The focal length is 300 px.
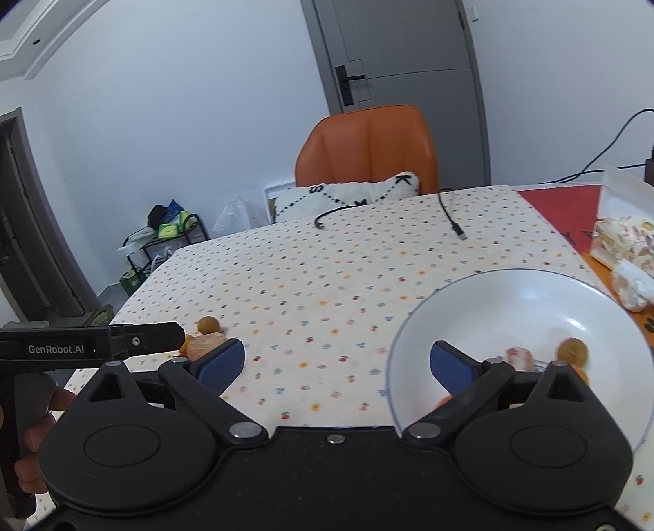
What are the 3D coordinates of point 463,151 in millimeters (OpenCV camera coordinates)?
(750, -699, 1600)

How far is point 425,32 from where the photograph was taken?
123.9 centimetres

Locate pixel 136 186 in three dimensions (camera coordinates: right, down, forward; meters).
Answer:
(-1.443, -0.601, 1.796)

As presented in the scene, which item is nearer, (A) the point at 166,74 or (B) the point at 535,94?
(B) the point at 535,94

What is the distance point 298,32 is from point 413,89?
28.26 inches

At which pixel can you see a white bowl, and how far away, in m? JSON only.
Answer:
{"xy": [519, 302], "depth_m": 0.236}

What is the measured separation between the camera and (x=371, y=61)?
136.2 centimetres

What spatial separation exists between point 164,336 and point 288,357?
13.2cm

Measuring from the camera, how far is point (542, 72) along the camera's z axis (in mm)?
765

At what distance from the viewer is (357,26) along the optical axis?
1254mm

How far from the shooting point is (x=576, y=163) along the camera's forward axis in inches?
30.37

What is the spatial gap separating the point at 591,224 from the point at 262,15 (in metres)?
1.816

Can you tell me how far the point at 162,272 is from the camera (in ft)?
1.764

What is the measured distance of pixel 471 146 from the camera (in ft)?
5.165

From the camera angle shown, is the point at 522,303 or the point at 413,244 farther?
the point at 413,244

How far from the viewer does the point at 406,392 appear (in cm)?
18.7

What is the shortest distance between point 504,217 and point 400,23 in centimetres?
150.1

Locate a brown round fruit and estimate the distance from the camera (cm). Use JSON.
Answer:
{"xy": [573, 350], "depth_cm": 17.1}

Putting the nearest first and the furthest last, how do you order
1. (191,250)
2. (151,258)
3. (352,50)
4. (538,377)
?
(538,377) < (191,250) < (352,50) < (151,258)
